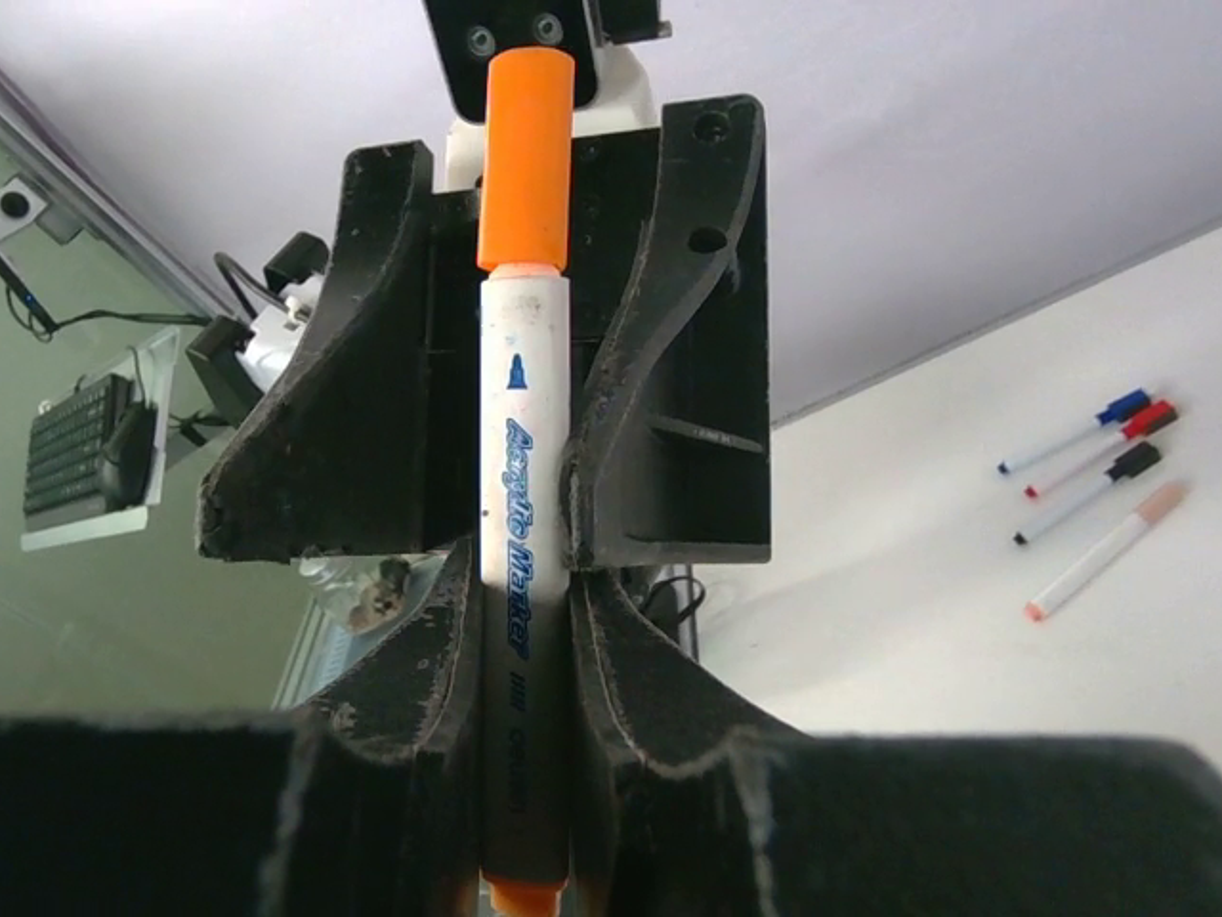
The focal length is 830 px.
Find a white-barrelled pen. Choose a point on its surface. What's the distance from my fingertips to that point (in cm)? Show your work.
Where the fingertips would meet: at (530, 552), depth ≈ 14.9 cm
White-barrelled pen: at (1165, 497), depth ≈ 51.2 cm
Forward = object depth − fingertip depth = 51.2 − 14.9 = 36.3 cm
Right of the fingertips ≈ 39.5 cm
Down from the fingertips ≈ 0.7 cm
Distance = √(forward² + right² + down²) = √(36.3² + 39.5² + 0.7²) = 53.7 cm
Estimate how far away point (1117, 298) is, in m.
0.641
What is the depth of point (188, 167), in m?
0.738
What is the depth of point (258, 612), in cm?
176.2
